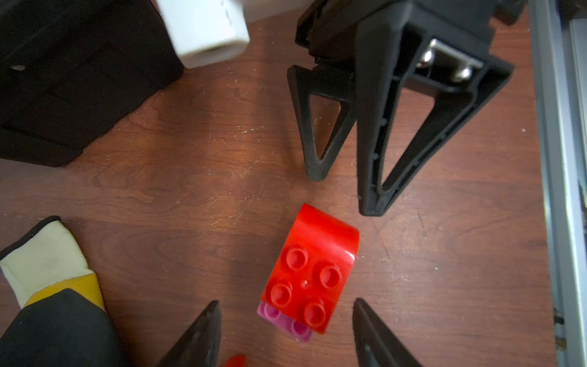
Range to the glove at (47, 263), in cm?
That's 20.0 cm.
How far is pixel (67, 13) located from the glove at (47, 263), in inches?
Looks like 8.3 in.
